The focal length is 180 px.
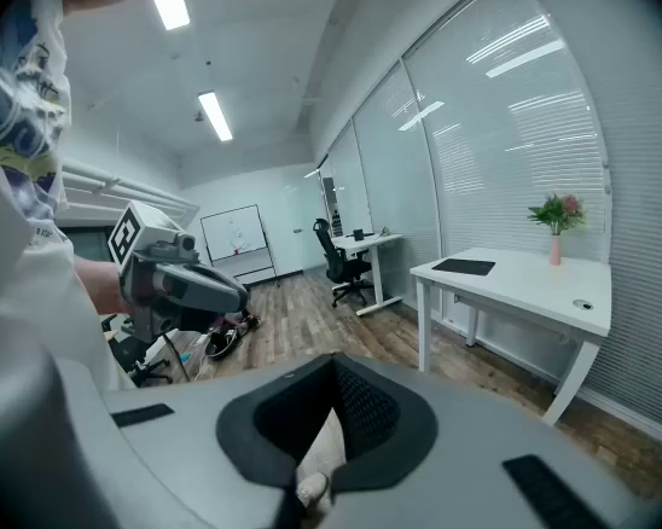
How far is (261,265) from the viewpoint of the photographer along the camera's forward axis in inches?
169.38

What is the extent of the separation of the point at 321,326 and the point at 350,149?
8.516 ft

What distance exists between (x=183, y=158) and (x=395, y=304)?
19.159 feet

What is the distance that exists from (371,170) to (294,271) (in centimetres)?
312.3

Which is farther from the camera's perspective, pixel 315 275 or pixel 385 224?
pixel 315 275

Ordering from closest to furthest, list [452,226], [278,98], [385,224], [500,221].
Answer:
1. [500,221]
2. [452,226]
3. [385,224]
4. [278,98]

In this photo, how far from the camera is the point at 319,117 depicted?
3389 millimetres

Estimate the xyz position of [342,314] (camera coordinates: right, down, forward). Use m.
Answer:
(0.142, 0.628, 2.230)

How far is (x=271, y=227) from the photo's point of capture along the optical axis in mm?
4351

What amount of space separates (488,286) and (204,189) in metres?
5.379

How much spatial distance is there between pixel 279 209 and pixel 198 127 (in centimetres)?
268.2

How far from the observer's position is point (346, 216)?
135.27 inches

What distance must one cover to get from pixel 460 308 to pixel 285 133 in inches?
210.08

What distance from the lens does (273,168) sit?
4.234 m

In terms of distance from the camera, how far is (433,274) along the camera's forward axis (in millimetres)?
776

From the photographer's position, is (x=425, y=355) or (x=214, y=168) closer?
(x=425, y=355)

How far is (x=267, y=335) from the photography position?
2.073 meters

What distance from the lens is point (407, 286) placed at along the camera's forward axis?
78.70 inches

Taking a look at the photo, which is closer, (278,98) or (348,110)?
(348,110)

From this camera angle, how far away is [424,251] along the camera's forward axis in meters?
1.616

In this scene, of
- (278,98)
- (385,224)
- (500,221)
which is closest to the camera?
(500,221)

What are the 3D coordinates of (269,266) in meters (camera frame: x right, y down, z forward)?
(-1.494, 0.044, 4.356)

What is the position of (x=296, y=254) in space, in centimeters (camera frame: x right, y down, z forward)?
(-86.7, -25.9, 454.4)
